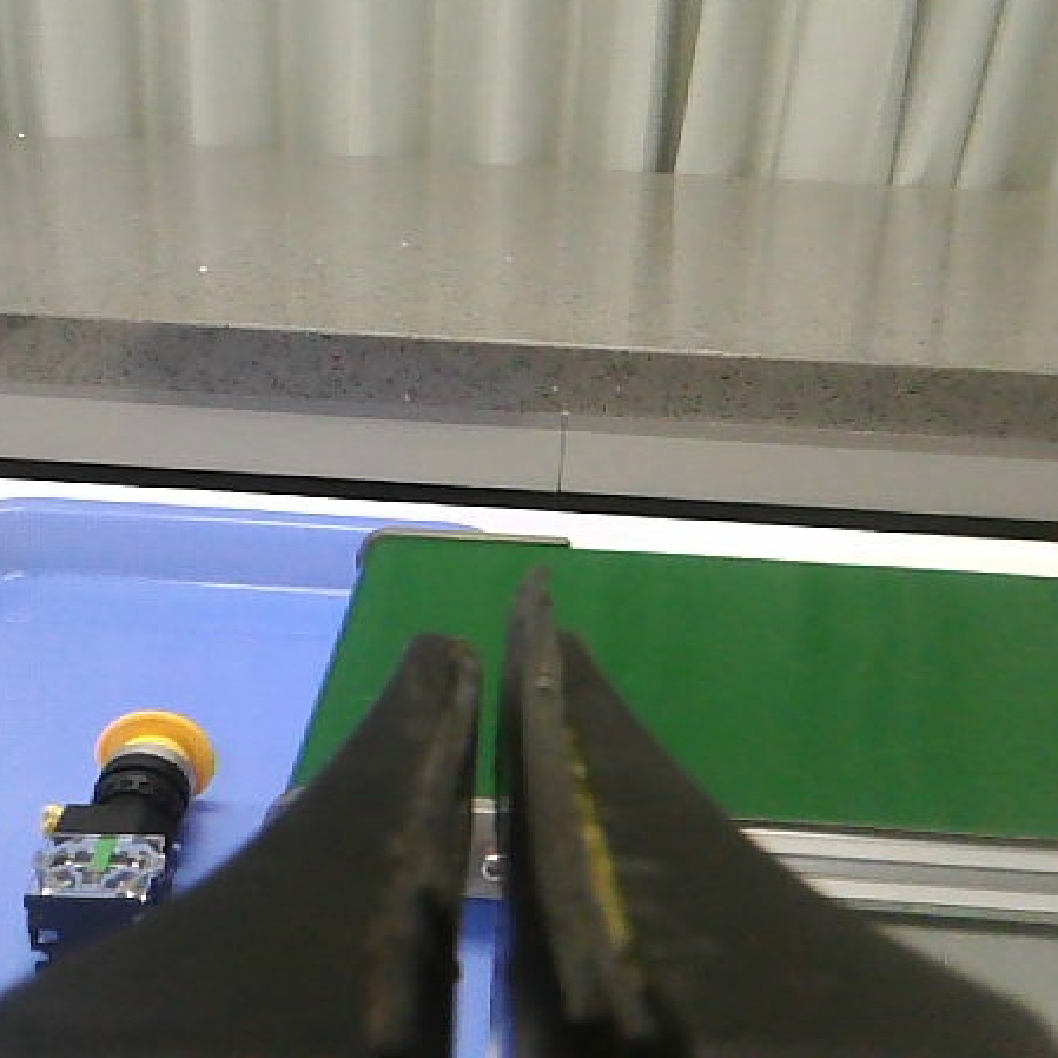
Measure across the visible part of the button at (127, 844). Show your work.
Real size ~ 4.3 cm
Endpoints: (43, 813), (176, 863)
Apparent size = sqrt((176 - 43)**2 + (863 - 813)**2) = 142 px
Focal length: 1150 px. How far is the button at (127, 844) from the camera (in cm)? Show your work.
Distance from the camera = focal length * real size / apparent size = 1150 * 4.3 / 142 = 34.8 cm
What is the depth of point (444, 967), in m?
0.076
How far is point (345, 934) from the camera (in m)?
0.065
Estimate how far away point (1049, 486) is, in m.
0.616
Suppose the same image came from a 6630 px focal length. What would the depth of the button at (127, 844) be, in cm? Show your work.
Distance from the camera = focal length * real size / apparent size = 6630 * 4.3 / 142 = 200.8 cm
